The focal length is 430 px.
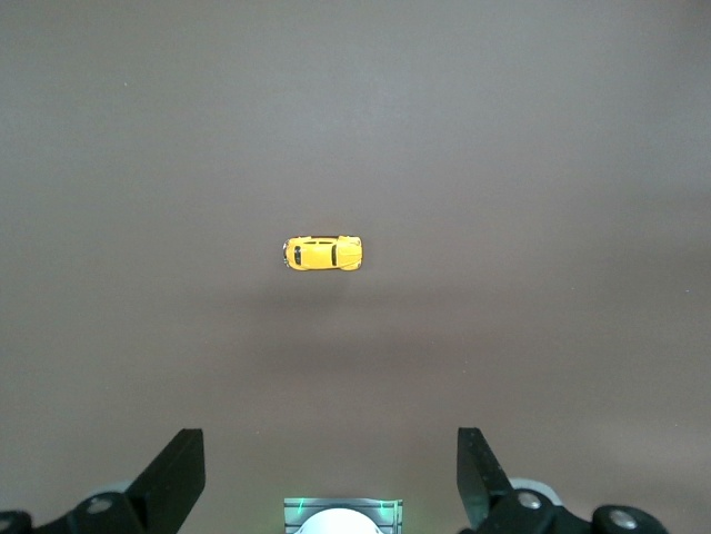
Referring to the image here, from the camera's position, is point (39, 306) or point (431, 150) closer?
point (431, 150)

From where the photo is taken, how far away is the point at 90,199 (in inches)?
23.76

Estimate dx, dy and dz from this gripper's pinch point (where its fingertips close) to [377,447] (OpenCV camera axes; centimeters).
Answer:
(3.9, 21.8, 52.1)

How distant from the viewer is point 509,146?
587mm

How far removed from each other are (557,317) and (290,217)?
41.9 centimetres

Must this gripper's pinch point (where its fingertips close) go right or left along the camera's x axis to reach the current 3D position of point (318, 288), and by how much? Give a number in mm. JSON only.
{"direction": "left", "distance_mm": 49}

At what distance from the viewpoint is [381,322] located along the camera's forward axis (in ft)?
2.102

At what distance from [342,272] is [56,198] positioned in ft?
1.372

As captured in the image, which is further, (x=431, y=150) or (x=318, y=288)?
(x=318, y=288)

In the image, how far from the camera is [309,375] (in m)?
0.659

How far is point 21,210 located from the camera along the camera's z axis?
60.7cm

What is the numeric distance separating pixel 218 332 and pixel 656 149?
0.674m

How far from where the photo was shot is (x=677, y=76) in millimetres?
568

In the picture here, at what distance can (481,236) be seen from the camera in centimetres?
61.3

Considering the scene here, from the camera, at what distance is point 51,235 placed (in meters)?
0.614

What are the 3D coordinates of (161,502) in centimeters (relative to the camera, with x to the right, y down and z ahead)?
(-5.5, 6.4, 11.9)

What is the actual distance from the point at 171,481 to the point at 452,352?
565mm

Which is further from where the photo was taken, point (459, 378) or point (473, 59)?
point (459, 378)

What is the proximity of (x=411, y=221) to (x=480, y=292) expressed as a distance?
14.5 centimetres

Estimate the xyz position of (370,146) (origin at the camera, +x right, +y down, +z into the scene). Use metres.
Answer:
(0.016, -0.171, 0.588)

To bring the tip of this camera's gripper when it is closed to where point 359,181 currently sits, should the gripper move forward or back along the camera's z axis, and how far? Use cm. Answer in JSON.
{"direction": "forward", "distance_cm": 43.4}

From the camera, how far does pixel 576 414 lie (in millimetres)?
671

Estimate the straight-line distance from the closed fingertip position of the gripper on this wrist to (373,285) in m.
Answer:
0.468

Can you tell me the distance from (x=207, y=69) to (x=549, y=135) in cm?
46.9

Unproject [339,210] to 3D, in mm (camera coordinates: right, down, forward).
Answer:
(-27, -86, 607)
